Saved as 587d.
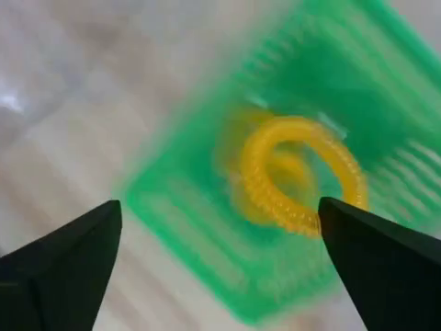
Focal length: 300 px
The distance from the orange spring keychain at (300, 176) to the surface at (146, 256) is 146 millimeters.
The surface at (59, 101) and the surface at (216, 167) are 135 millimeters apart.
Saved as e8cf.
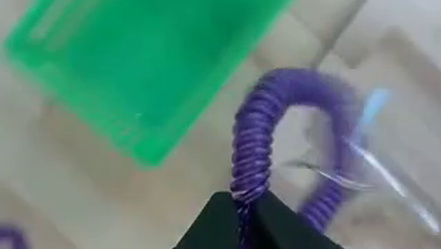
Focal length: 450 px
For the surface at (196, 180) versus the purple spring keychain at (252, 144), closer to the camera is the purple spring keychain at (252, 144).
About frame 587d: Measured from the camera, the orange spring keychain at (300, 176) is 188 millimeters away.
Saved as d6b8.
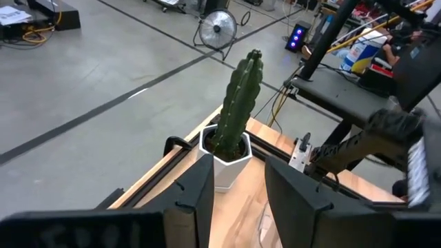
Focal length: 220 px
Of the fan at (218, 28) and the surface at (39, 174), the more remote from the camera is the fan at (218, 28).
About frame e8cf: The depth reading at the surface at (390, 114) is 325 millimeters.
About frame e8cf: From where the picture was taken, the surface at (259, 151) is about 104 millimeters away.
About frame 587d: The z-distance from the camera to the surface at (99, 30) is 201 millimeters.
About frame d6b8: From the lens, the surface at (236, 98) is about 464 millimeters away.
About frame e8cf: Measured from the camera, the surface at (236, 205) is 98 millimeters away.
